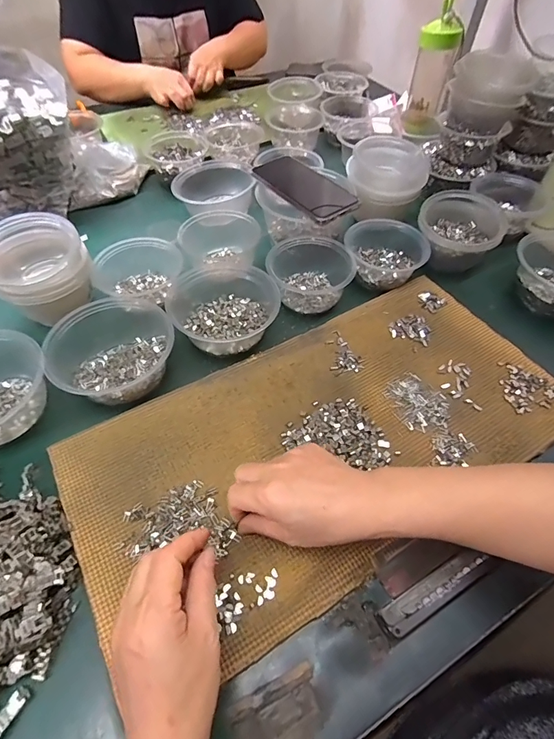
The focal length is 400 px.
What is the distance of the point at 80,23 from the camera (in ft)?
2.812

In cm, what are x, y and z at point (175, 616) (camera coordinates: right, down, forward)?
(-6.4, 15.6, 25.0)

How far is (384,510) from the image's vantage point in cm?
28.8

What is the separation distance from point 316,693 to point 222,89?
1111 mm

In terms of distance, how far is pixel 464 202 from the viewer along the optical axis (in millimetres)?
580

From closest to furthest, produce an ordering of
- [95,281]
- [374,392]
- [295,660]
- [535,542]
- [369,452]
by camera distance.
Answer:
[535,542] → [295,660] → [369,452] → [374,392] → [95,281]

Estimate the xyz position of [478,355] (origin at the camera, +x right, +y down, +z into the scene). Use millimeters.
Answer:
(242, -17, 475)

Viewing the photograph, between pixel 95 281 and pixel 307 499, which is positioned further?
pixel 95 281

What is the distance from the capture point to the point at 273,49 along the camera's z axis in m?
1.465

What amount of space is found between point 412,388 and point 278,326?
0.615 ft

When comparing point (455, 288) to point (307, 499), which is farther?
point (455, 288)

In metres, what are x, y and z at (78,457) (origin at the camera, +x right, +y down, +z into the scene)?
(-0.201, 0.089, 0.400)

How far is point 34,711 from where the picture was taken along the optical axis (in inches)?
11.45

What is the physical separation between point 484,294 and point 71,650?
0.645 meters

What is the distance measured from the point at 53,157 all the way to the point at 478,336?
664mm

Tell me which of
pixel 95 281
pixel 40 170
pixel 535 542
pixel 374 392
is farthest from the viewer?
pixel 40 170

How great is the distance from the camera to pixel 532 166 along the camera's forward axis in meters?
0.664

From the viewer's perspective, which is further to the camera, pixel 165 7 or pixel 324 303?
pixel 165 7

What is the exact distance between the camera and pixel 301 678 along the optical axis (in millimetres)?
298

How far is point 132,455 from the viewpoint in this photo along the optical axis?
0.403 meters

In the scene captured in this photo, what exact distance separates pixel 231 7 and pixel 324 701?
51.76 inches

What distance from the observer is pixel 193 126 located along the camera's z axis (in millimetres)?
831

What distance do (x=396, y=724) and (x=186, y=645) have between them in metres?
0.299
